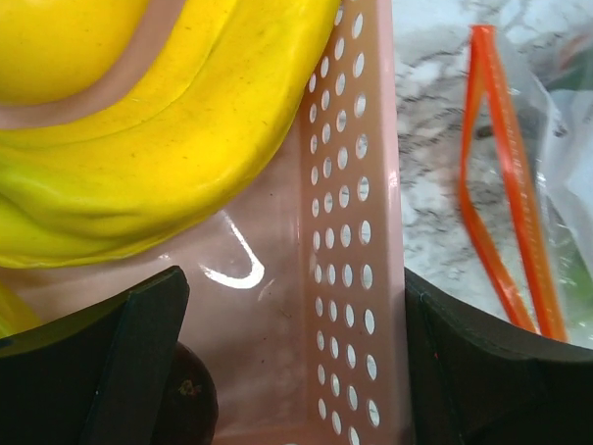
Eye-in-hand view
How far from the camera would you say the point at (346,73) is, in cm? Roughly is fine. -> 14 cm
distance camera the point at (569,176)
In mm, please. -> 178 mm
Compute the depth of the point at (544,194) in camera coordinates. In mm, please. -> 182 mm
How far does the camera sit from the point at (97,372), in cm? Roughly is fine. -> 8 cm
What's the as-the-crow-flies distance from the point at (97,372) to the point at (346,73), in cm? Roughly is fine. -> 12 cm
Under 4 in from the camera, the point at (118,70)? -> no
